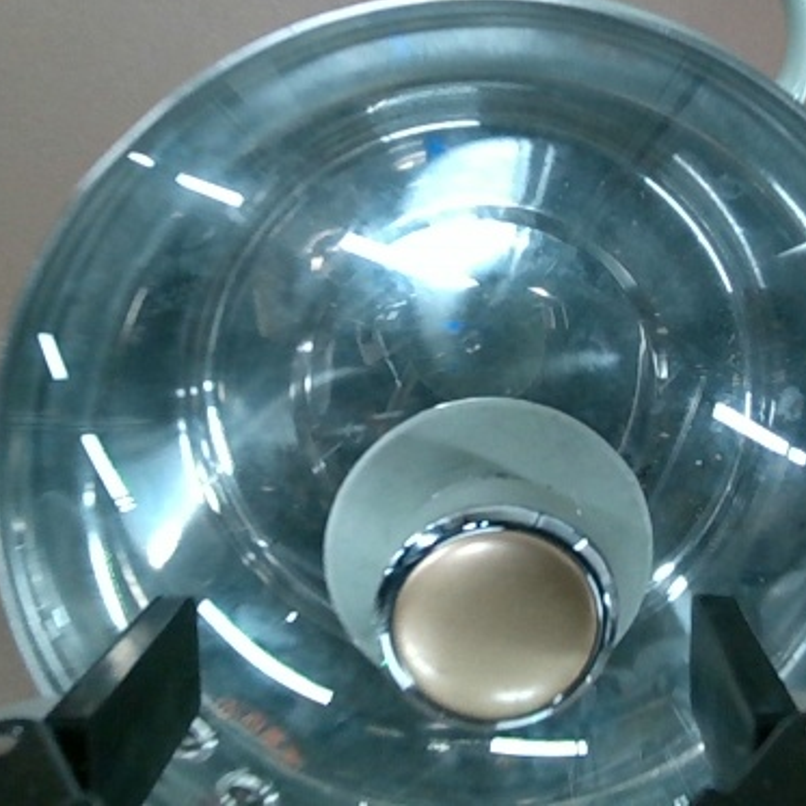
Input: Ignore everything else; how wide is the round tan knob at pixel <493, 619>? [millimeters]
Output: 37
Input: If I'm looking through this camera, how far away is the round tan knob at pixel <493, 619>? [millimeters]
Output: 149
